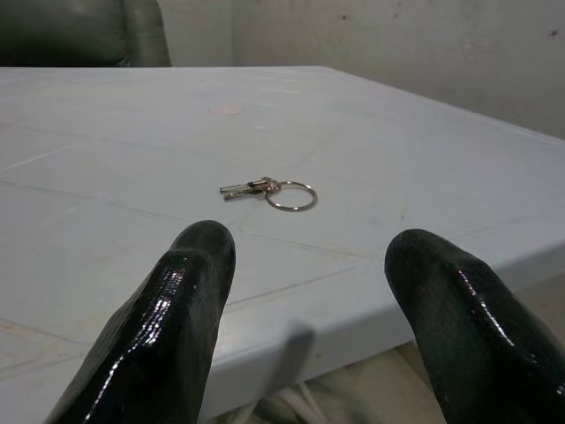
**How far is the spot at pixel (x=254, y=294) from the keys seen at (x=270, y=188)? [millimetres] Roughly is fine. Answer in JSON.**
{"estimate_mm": 121}

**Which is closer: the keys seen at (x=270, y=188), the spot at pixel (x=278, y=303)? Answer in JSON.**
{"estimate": "spot at pixel (x=278, y=303)"}

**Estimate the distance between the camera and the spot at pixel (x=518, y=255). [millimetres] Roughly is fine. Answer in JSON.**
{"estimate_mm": 245}

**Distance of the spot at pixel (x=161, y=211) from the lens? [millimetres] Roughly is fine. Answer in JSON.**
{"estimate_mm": 261}

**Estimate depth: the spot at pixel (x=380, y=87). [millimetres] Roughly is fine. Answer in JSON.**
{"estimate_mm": 792}

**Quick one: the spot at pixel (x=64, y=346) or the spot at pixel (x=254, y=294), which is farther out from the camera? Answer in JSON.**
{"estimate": "spot at pixel (x=254, y=294)"}

